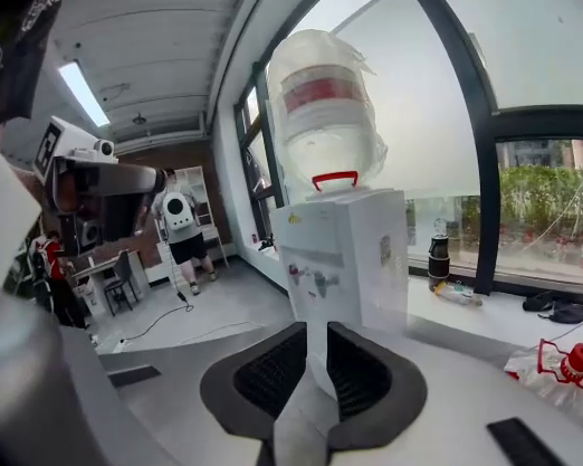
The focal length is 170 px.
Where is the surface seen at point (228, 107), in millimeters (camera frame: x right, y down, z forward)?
(-1053, -1981, 2350)

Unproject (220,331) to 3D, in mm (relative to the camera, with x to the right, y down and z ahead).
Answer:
(-609, 801, 1257)

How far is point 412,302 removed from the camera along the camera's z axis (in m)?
0.56

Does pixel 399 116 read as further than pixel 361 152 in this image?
Yes

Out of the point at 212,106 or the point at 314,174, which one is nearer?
the point at 314,174

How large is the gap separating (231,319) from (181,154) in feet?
10.21

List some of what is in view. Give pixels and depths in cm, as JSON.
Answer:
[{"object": "dispenser", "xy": [342, 256], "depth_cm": 31.2}]

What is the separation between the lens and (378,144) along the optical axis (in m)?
0.37

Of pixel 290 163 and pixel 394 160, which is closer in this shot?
pixel 290 163

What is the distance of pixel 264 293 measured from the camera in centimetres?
178.9

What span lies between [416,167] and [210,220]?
326.5 cm

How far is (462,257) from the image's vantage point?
0.55 m

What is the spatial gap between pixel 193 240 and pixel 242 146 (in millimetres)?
1570

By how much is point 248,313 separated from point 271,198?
145.0 centimetres

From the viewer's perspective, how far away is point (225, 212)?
130.84 inches

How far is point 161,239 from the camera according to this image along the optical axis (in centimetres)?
275.6

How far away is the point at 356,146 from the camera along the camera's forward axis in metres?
0.34

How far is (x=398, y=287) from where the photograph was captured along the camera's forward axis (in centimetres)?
40.5
